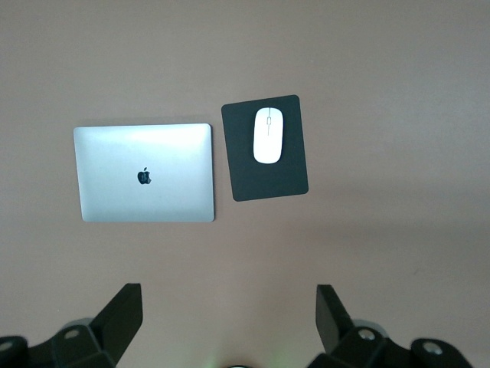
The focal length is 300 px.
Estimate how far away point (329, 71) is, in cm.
60.1
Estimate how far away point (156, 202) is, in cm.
65.2
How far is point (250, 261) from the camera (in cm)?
66.7
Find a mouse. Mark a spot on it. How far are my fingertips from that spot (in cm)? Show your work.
Where the fingertips would meet: pixel (228, 299), depth ≈ 16.4 cm
Mouse: pixel (269, 123), depth ≈ 60.1 cm
Forward = object depth - fingertip depth = 60.1 - 16.4 = 43.7 cm
Right of the fingertips ≈ 5.6 cm
Down from the fingertips ≈ -19.2 cm
Straight-line distance = √(forward² + right² + down²) = √(43.7² + 5.6² + (-19.2)²) = 48.1 cm
